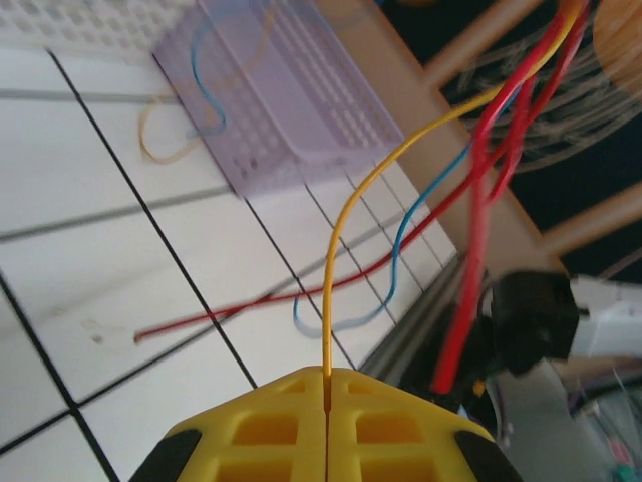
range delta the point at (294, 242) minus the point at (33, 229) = 156 mm.
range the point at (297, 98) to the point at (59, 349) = 432 mm.
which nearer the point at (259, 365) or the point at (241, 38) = The point at (259, 365).
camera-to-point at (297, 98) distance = 540 mm.
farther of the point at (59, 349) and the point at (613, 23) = The point at (613, 23).
